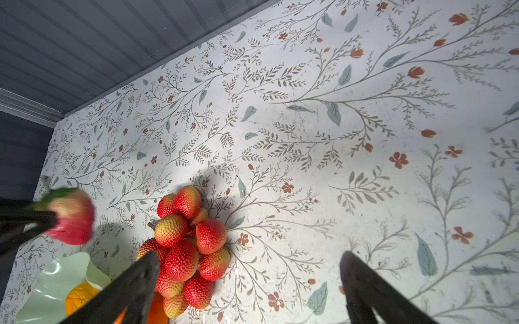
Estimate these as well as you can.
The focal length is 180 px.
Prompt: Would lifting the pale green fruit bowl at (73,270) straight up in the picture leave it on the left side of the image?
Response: yes

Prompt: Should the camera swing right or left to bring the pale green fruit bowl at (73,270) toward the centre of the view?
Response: left

